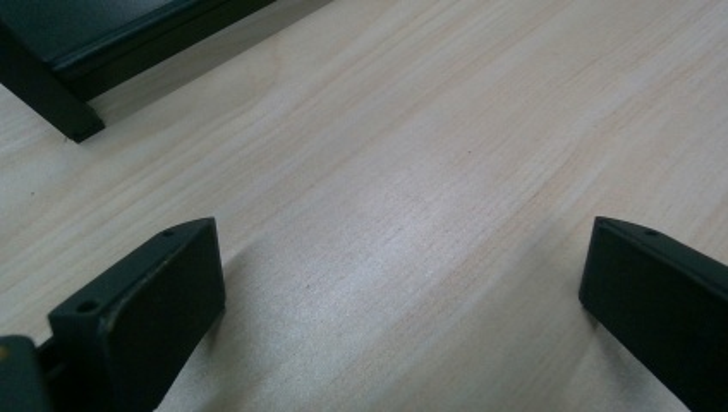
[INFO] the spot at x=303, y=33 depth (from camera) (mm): 152
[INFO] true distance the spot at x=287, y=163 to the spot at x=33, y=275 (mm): 79
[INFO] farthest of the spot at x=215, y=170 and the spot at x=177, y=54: spot at x=177, y=54
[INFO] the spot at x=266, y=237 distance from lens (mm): 111
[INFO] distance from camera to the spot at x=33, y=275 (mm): 105
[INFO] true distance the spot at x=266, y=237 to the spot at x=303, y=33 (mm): 90
